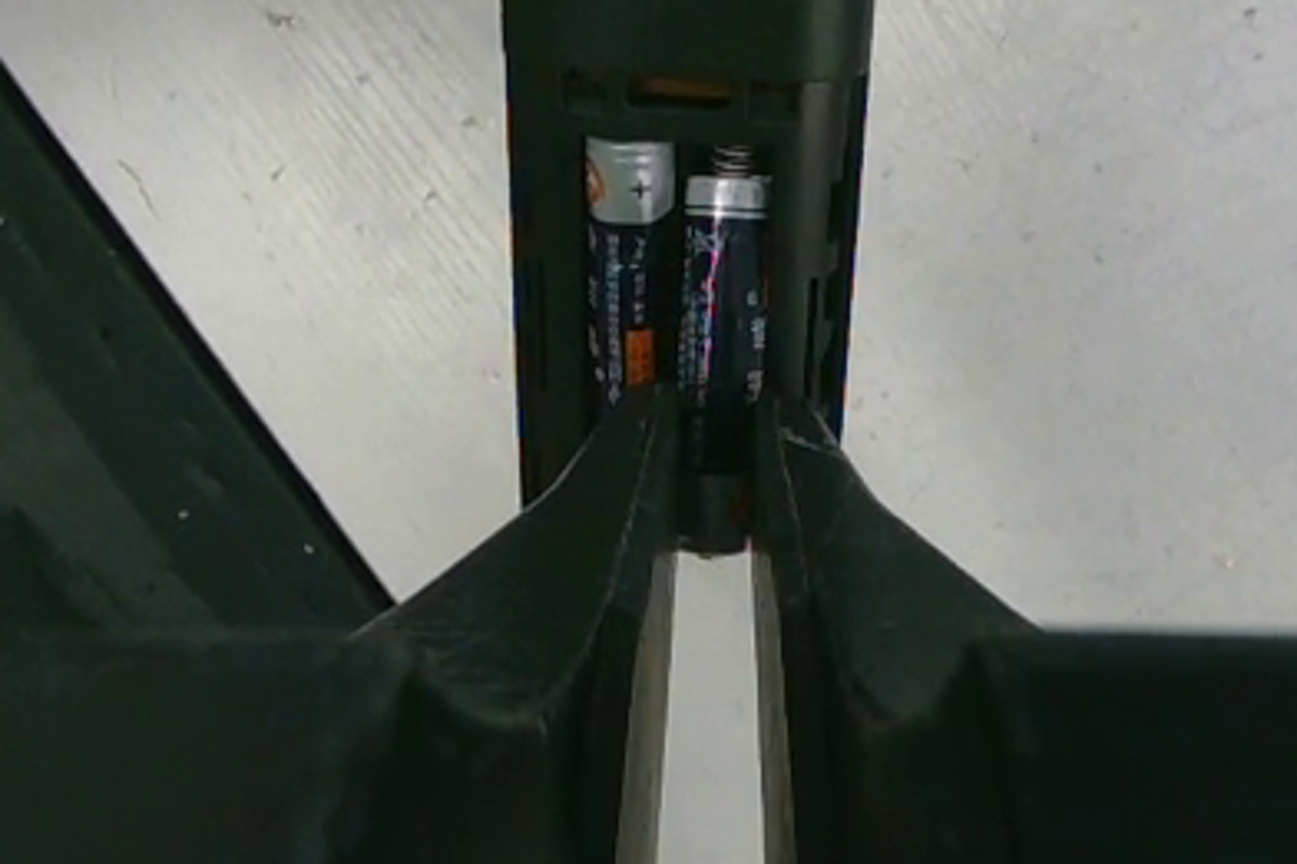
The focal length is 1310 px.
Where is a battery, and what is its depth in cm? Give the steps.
Pixel: (726, 200)
Opposite edges: (720, 472), (726, 147)
Size in the image = sqrt((726 - 720)^2 + (472 - 147)^2) = 325 px
Real size ≈ 3.8 cm
Depth = focal length * real size / size in the image = 1310 * 3.8 / 325 = 15.3 cm
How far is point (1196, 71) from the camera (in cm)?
33.3
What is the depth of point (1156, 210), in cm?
33.8
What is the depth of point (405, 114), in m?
0.33
